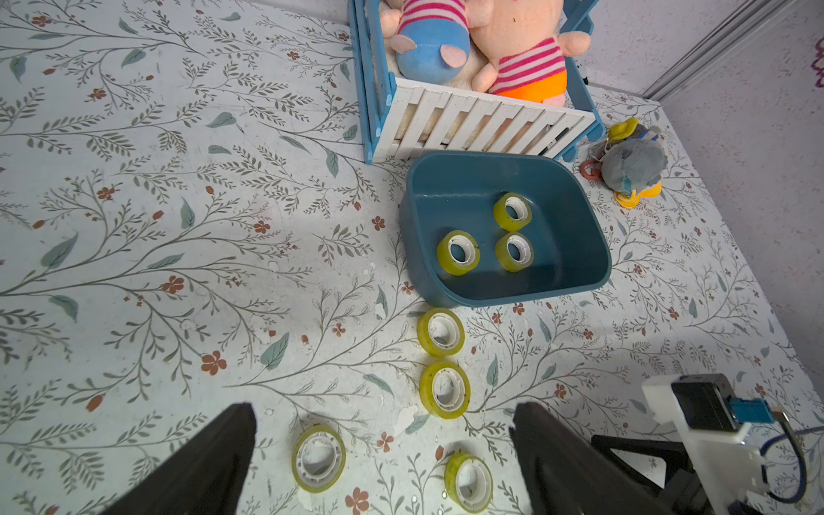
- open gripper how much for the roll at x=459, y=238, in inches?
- Close to 1.9 inches.
